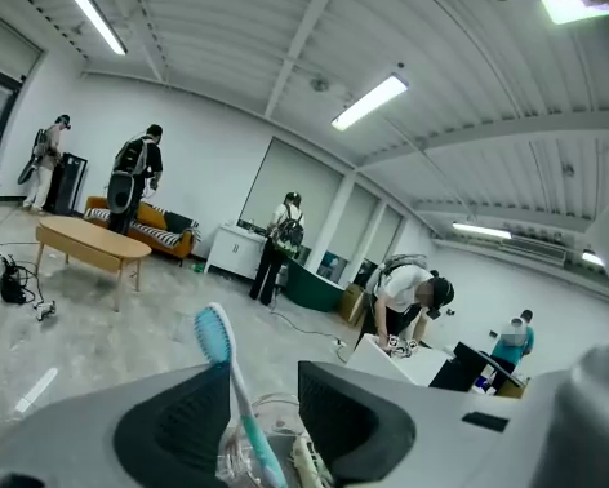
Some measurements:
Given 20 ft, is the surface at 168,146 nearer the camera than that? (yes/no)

Yes.

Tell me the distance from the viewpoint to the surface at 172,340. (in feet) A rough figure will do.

3

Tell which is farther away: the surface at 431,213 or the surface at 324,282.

surface at 431,213

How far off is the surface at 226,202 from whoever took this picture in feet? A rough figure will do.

11

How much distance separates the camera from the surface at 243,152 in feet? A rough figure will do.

11

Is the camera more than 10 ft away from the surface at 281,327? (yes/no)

No.

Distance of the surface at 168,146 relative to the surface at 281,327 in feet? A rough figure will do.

11

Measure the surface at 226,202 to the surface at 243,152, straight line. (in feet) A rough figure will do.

3

